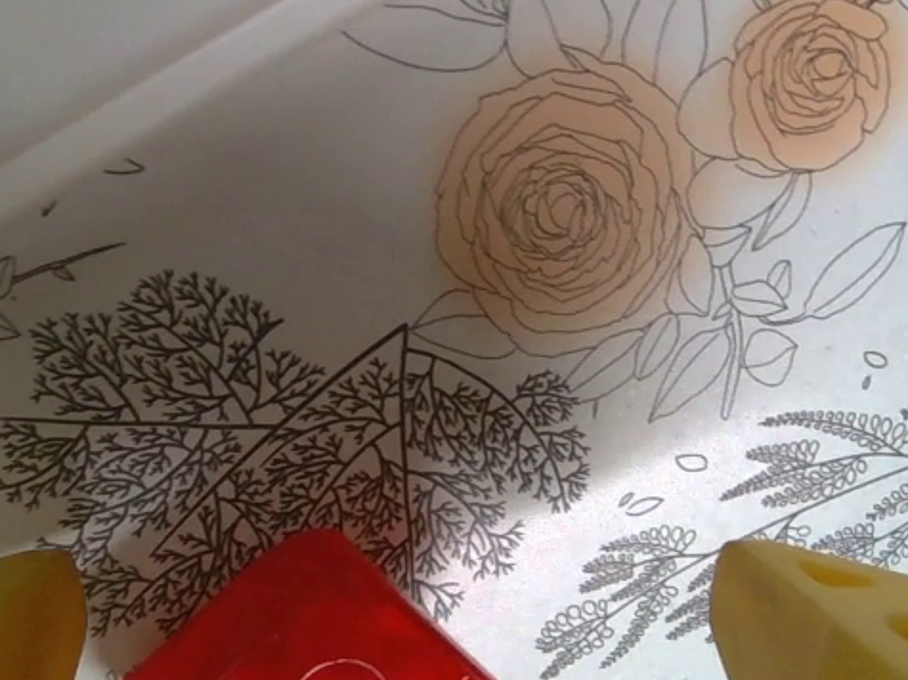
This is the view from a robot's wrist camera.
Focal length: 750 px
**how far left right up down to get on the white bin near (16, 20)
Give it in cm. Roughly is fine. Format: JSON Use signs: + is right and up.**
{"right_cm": -3, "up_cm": 7}

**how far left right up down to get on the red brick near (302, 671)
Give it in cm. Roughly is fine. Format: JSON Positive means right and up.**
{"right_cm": -1, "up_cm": -1}

